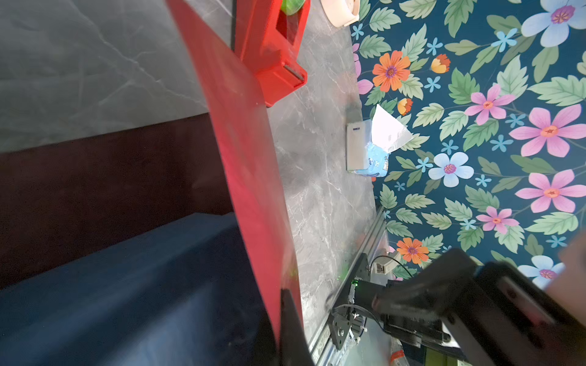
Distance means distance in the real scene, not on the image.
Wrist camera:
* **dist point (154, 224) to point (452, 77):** 66 cm
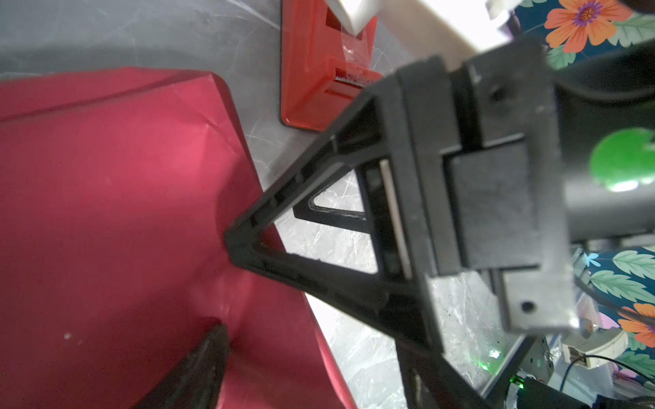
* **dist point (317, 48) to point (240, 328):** 16 cm
